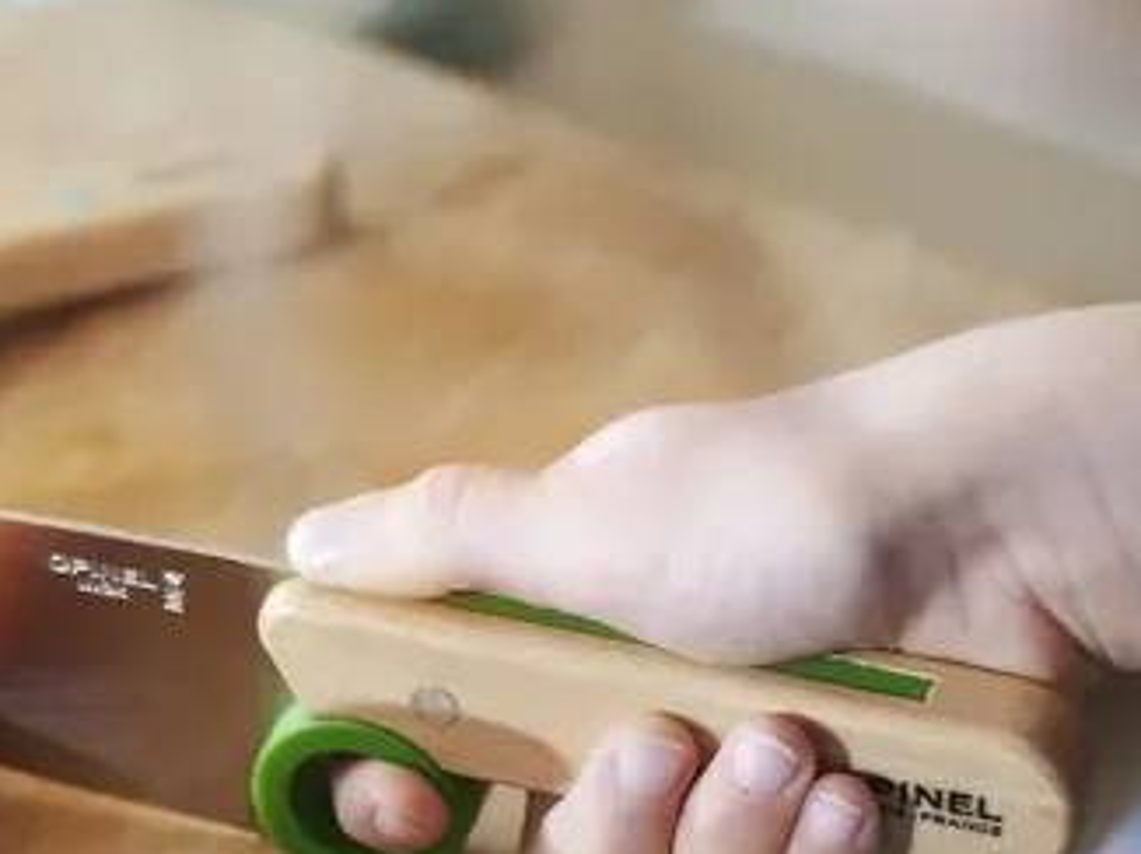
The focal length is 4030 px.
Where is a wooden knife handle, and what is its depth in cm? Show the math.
Position in the image: (589, 687)
Edges: (267, 645), (1065, 778)
Apparent size = √((1065 - 267)² + (778 - 645)²) = 809 px
Physical size ≈ 9.9 cm
Depth = focal length · physical size / apparent size = 4030 · 9.9 / 809 = 49.3 cm
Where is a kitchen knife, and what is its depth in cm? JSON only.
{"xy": [271, 673], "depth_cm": 51.3}
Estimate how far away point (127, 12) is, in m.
0.69
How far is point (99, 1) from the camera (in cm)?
69.3
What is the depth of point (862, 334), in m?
0.62
